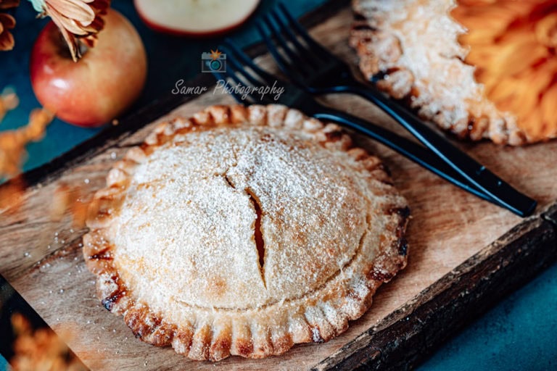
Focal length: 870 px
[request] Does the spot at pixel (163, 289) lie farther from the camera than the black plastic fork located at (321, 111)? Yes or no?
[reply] no
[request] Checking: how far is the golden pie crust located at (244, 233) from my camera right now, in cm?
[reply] ~40.4 cm
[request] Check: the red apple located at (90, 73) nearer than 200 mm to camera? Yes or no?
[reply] no
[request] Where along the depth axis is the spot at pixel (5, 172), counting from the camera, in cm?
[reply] ~48.0 cm
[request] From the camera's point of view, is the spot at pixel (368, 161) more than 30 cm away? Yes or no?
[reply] yes
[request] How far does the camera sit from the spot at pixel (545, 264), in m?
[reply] ~0.456 m
